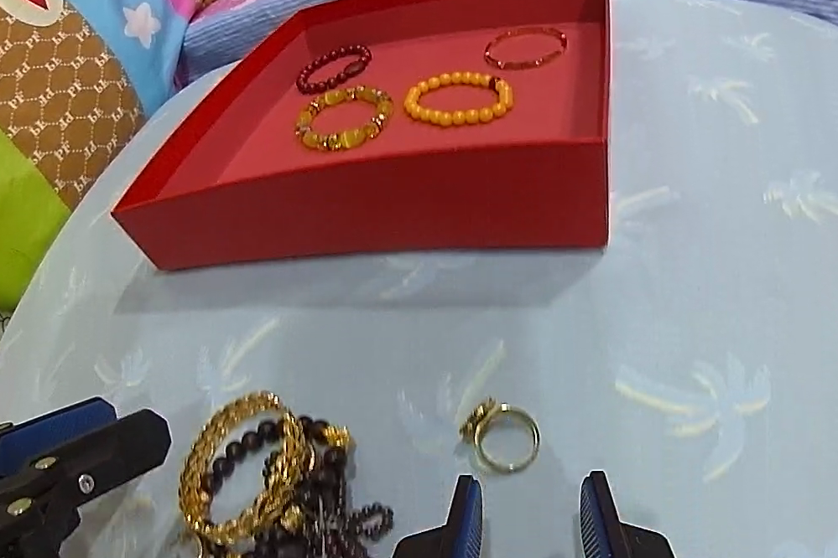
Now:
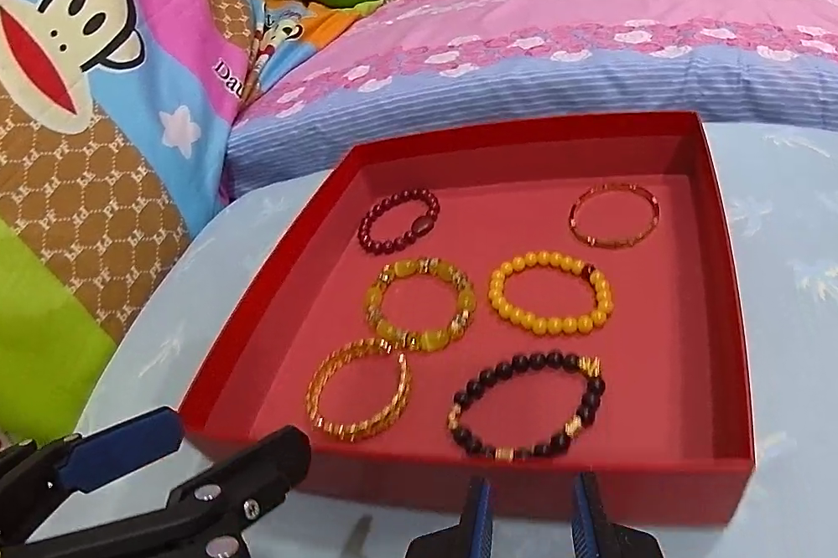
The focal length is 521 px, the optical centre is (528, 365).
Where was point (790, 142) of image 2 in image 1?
[704, 4]
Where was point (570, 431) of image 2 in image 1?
hidden
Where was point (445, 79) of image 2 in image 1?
out of view
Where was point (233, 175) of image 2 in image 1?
[188, 65]
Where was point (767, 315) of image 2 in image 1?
[657, 108]
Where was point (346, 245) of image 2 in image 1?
[284, 92]
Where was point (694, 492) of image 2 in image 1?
[557, 183]
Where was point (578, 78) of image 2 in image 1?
out of view
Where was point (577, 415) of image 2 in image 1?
hidden
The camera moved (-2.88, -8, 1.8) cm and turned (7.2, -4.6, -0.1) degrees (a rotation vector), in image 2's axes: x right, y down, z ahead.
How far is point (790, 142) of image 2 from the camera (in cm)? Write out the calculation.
Same point in image 1: (704, 4)
Lens distortion: too large to triangulate
Depth by eye ≈ 33.1 cm
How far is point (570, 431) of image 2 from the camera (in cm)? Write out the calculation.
Same point in image 1: hidden, so can't triangulate
Depth by eye ≈ 21.2 cm
